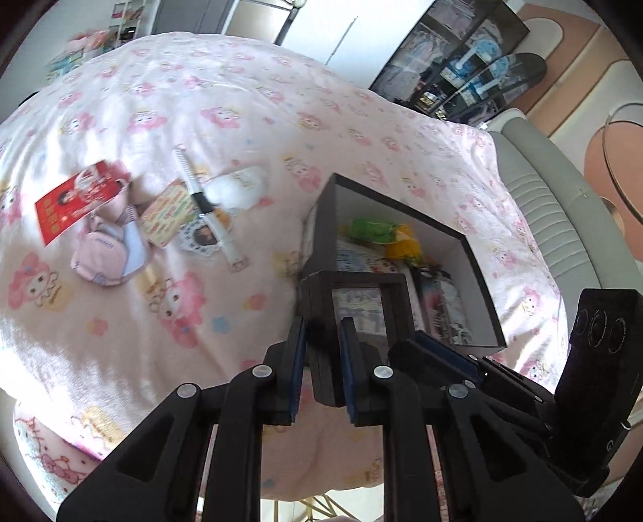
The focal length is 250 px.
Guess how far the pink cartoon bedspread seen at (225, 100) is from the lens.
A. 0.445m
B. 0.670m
A
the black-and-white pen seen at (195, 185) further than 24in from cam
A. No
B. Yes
A
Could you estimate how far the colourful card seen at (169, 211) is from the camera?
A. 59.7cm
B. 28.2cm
B
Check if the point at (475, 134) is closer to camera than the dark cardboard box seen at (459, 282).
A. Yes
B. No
B
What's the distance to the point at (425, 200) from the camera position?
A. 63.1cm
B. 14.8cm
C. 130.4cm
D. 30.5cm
A
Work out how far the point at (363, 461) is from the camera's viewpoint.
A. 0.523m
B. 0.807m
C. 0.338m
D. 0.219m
D
